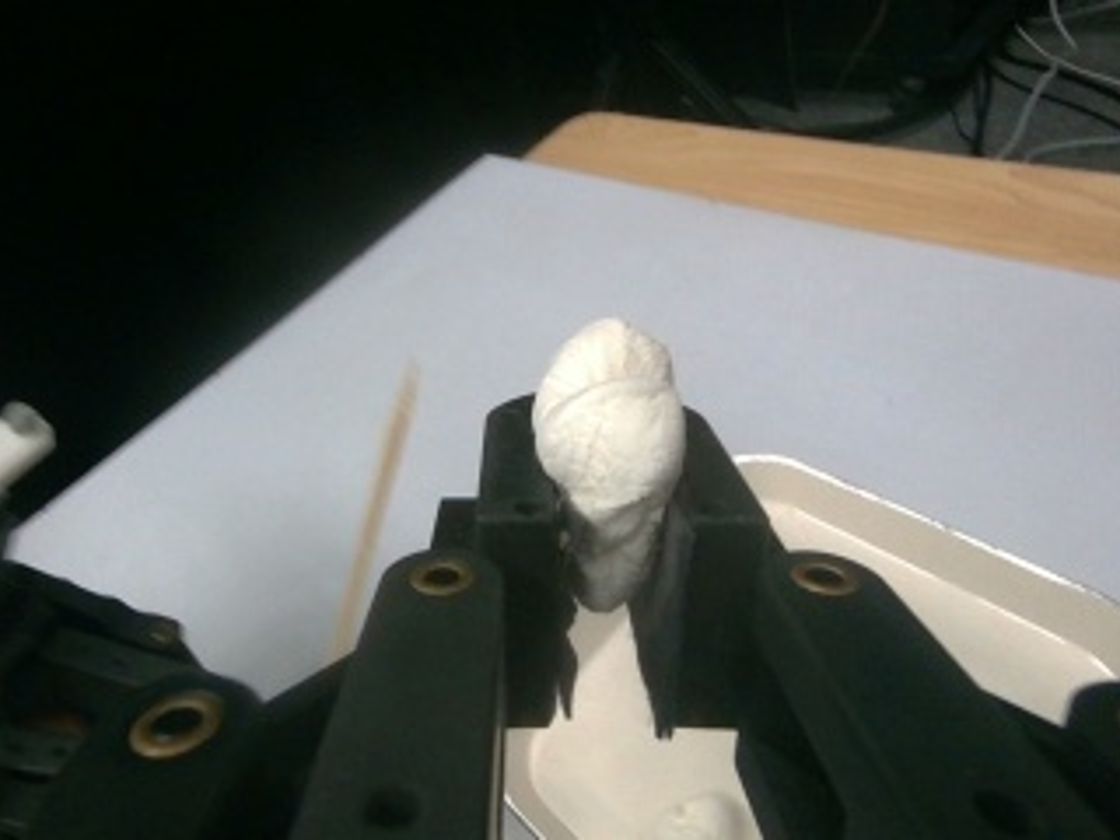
### Verify: width of the squishy marshmallow at column 614, row 435 > 1.3 in? (Y/N)
N

